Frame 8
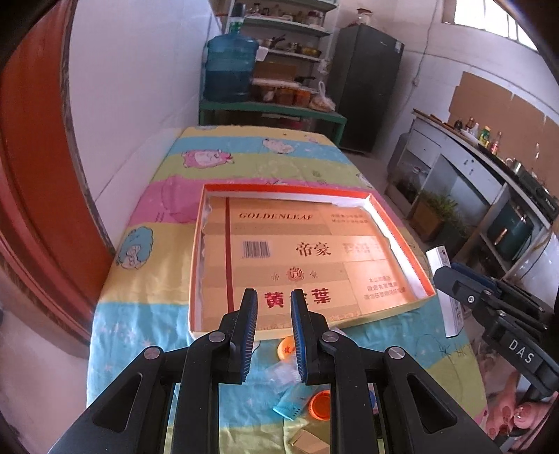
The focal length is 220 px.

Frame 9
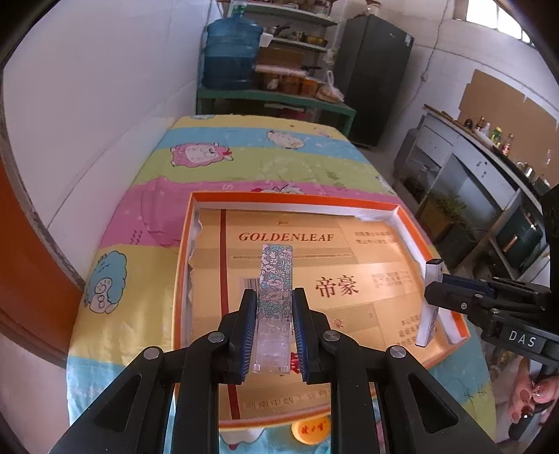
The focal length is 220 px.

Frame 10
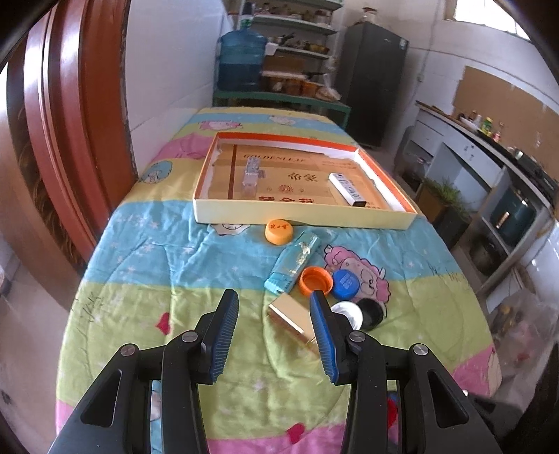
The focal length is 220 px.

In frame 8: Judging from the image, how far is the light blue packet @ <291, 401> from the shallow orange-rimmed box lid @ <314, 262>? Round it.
The Euclidean distance from the light blue packet @ <291, 401> to the shallow orange-rimmed box lid @ <314, 262> measures 7 in.
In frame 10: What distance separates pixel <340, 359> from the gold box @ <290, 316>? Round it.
Going straight from pixel <340, 359> to the gold box @ <290, 316> covers 4 in.
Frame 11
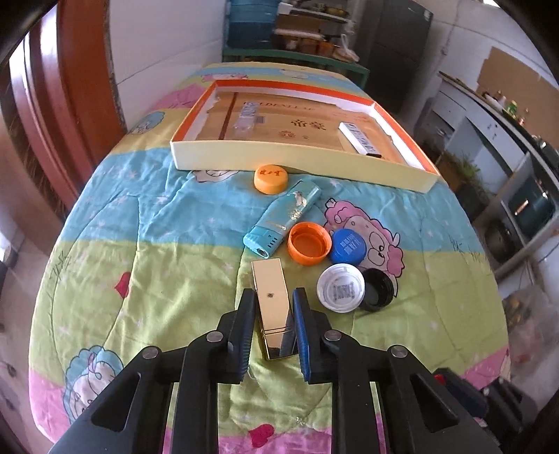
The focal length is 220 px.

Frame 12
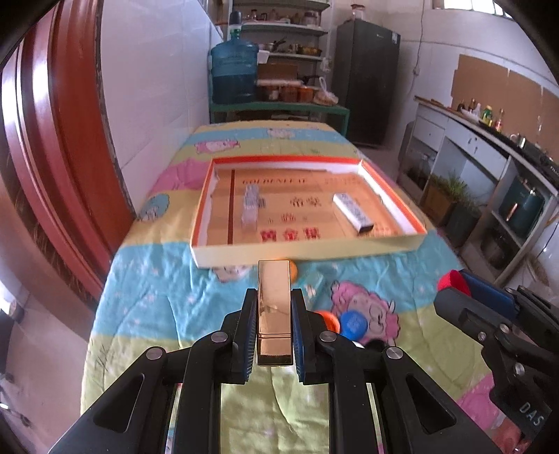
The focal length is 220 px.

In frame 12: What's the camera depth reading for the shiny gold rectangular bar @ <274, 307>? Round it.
The distance from the camera to the shiny gold rectangular bar @ <274, 307> is 4 in.
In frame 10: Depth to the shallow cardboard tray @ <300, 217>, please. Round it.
The shallow cardboard tray @ <300, 217> has a depth from the camera of 10 in.
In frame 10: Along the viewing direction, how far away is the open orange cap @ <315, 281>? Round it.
The range from the camera to the open orange cap @ <315, 281> is 8 in.
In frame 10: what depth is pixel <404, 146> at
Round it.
Pixel <404, 146> sits 59 in from the camera.
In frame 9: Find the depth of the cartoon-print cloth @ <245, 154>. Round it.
The depth of the cartoon-print cloth @ <245, 154> is 15 in.
